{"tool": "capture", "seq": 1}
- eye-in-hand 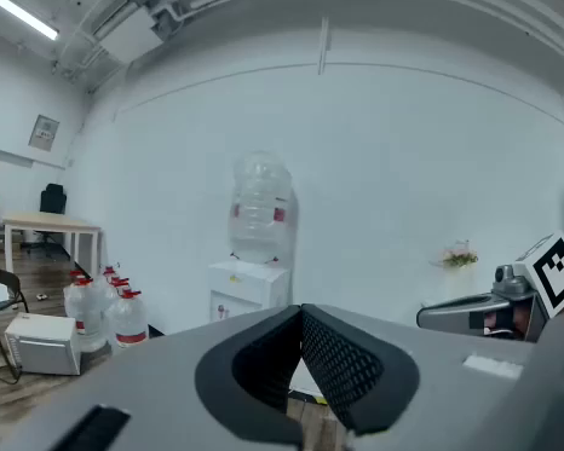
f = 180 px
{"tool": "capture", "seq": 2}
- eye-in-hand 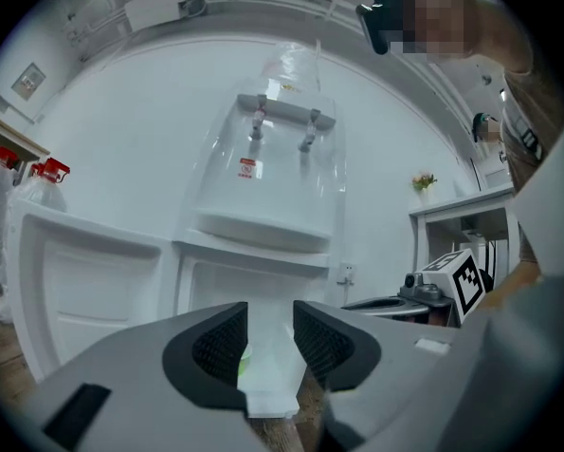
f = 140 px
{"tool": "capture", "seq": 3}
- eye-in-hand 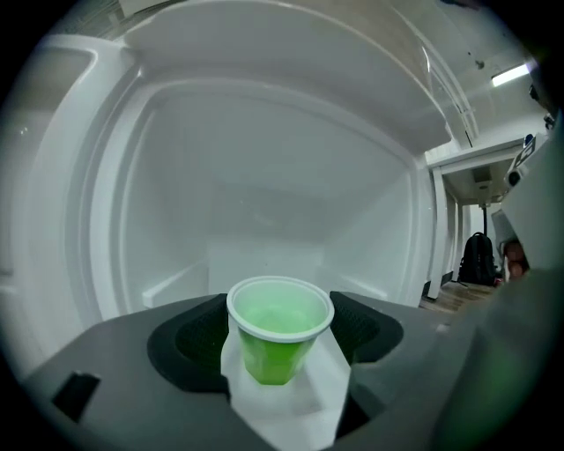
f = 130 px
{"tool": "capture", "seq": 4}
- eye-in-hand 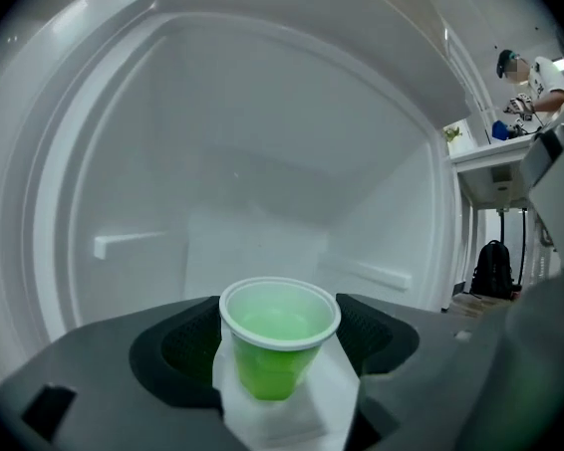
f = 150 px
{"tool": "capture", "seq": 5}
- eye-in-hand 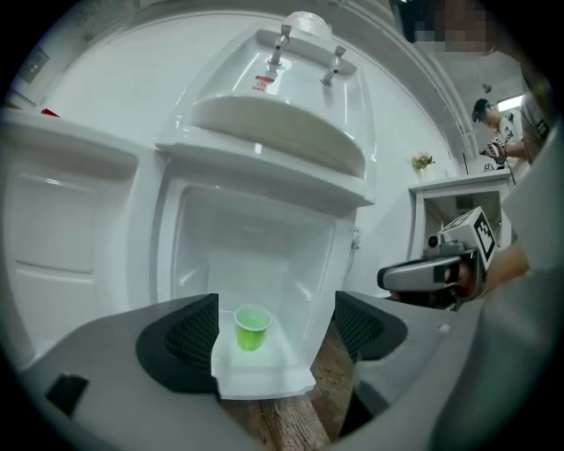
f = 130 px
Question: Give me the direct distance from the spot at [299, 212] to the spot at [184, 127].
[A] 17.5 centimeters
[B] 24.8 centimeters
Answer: [A] 17.5 centimeters

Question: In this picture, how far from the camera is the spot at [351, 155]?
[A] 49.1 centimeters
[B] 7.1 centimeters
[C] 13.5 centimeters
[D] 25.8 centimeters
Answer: [C] 13.5 centimeters

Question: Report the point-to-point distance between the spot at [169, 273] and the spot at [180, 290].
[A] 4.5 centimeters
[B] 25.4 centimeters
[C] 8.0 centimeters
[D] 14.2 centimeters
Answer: [A] 4.5 centimeters

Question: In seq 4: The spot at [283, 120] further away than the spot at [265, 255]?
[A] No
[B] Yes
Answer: [A] No

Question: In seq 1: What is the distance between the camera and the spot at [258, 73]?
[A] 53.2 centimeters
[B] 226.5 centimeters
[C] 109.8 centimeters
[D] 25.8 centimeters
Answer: [C] 109.8 centimeters

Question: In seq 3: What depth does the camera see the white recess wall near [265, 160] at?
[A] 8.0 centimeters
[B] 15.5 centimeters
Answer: [B] 15.5 centimeters

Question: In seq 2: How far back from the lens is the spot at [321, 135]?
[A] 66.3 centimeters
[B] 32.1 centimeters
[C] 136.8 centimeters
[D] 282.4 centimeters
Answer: [B] 32.1 centimeters

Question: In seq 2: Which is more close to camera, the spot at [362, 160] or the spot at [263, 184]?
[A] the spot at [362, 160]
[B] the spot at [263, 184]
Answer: [B] the spot at [263, 184]

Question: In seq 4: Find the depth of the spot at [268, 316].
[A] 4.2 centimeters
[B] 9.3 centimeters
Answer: [B] 9.3 centimeters

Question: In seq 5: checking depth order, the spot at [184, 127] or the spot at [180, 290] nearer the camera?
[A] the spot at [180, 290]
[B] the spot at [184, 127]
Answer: [B] the spot at [184, 127]

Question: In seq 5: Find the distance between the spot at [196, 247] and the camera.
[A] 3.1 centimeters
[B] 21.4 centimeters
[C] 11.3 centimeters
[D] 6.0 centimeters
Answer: [B] 21.4 centimeters

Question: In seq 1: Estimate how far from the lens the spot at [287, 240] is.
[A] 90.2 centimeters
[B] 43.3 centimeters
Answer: [A] 90.2 centimeters

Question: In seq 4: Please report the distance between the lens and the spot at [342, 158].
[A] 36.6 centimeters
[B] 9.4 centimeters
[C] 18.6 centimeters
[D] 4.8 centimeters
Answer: [C] 18.6 centimeters

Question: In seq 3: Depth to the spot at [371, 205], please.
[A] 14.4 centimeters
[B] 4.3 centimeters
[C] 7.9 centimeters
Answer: [A] 14.4 centimeters

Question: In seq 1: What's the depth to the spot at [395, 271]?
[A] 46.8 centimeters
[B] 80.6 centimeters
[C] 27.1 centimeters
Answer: [B] 80.6 centimeters

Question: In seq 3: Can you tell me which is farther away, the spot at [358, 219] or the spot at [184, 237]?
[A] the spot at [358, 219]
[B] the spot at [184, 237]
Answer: [A] the spot at [358, 219]

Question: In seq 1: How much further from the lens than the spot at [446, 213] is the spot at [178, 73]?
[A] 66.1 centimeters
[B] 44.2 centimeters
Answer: [A] 66.1 centimeters

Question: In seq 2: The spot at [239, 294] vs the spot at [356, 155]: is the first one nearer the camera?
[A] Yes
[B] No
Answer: [A] Yes

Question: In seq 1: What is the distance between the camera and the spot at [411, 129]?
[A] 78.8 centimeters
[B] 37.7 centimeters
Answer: [A] 78.8 centimeters

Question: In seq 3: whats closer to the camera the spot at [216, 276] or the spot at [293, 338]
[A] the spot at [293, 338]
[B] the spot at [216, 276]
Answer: [A] the spot at [293, 338]

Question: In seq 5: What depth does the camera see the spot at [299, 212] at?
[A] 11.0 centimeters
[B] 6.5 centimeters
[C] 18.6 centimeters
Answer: [C] 18.6 centimeters

